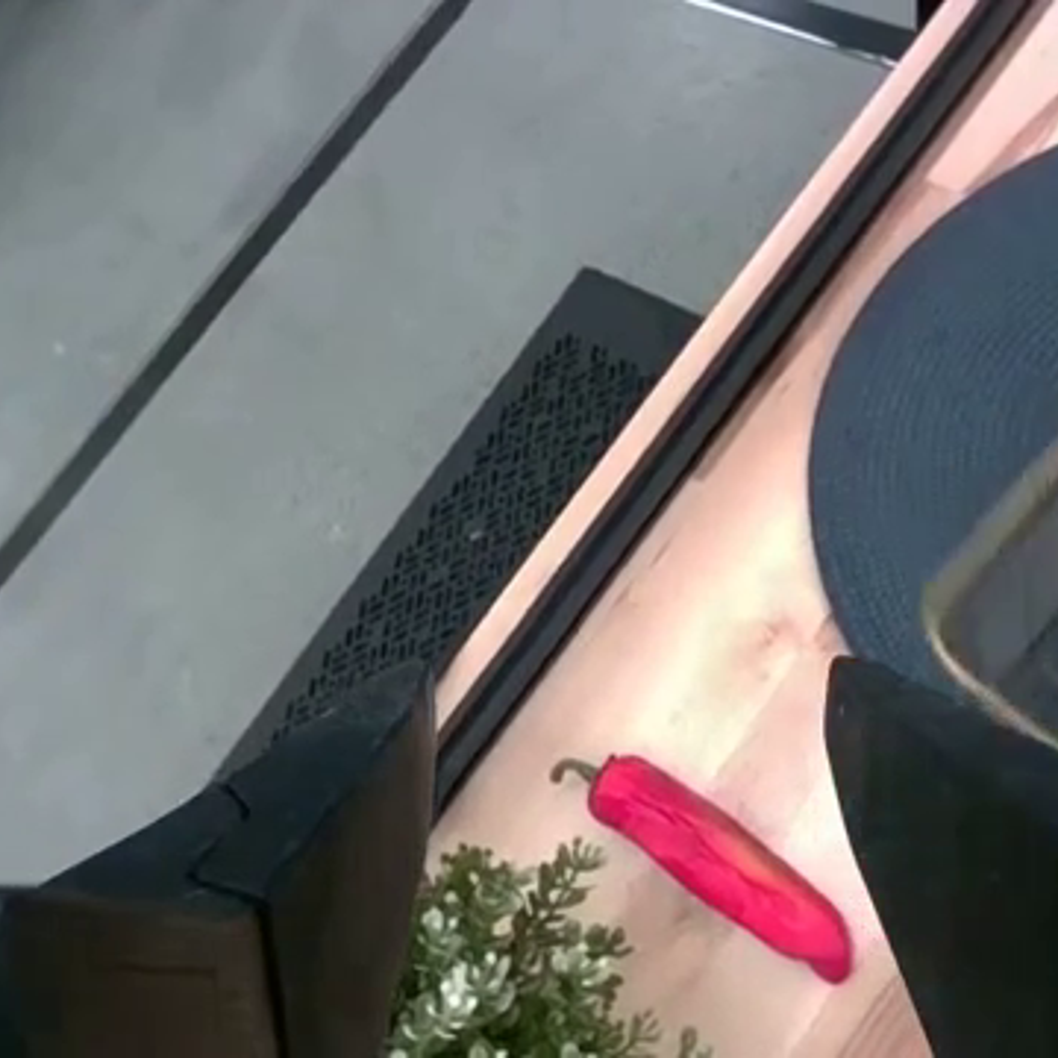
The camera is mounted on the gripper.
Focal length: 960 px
How wide must the gripper open to fit around the red pepper seen at (x=645, y=806) (millimeters)? Reply in plain English.
=> Measured across, the red pepper seen at (x=645, y=806) comes to 32 millimetres.
Looking at this photo, what's the depth of the leafy plant (millimeters)? Reply in plain English.
=> The leafy plant is at a depth of 282 millimetres.
how long the red pepper seen at (x=645, y=806) in real life
[millimeters] Reply in plain English.
=> The estimated length of the red pepper seen at (x=645, y=806) is 126 millimetres.
